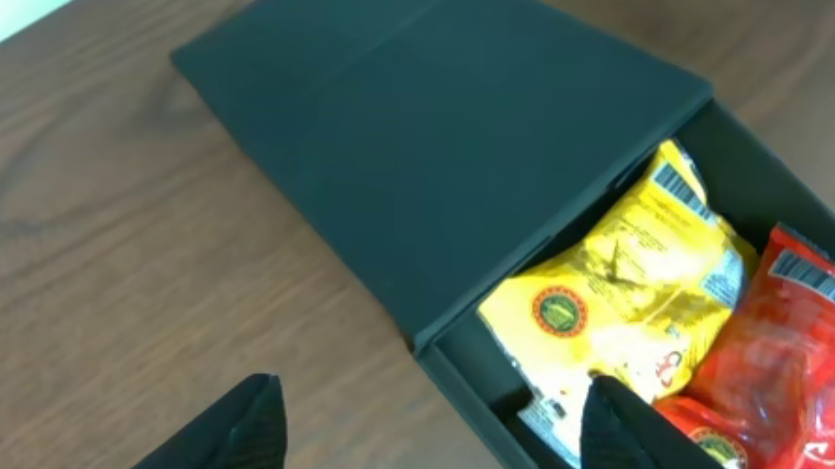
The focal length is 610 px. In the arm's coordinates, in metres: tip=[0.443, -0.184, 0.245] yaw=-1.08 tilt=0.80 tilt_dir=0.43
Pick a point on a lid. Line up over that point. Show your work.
Lid: pixel (443, 114)
Going straight down, the gripper lands at: (393, 407)
Error right in the image ≈ 0.022 m
Error up in the image ≈ 0.156 m
Image right, in the arm's axes = (cos(yaw), sin(yaw)) = (cos(-1.08), sin(-1.08)) = (0.471, -0.882)
Image up, in the arm's axes = (-sin(yaw), cos(yaw)) = (0.882, 0.471)
Move = error right × image right + error up × image up = 0.022 × (0.471, -0.882) + 0.156 × (0.882, 0.471) = (0.148, 0.054) m
New position = tip + move = (0.443, -0.184) + (0.148, 0.054) = (0.591, -0.130) m
Length of the move = √(0.148² + 0.054²) = 0.158 m
Already lined up (within 0.02 m)? 0.158 ≥ 0.02, so no
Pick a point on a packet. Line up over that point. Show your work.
Packet: pixel (617, 311)
Going straight down, the gripper lands at: (393, 407)
Error right in the image ≈ 0.109 m
Error up in the image ≈ 0.047 m
Image right, in the arm's axes = (cos(yaw), sin(yaw)) = (cos(-1.08), sin(-1.08)) = (0.471, -0.882)
Image up, in the arm's axes = (-sin(yaw), cos(yaw)) = (0.882, 0.471)
Move = error right × image right + error up × image up = 0.109 × (0.471, -0.882) + 0.047 × (0.882, 0.471) = (0.093, -0.074) m
New position = tip + move = (0.443, -0.184) + (0.093, -0.074) = (0.536, -0.258) m
Length of the move = √(0.093² + (-0.074)²) = 0.119 m
Already lined up (within 0.02 m)? 0.119 ≥ 0.02, so no
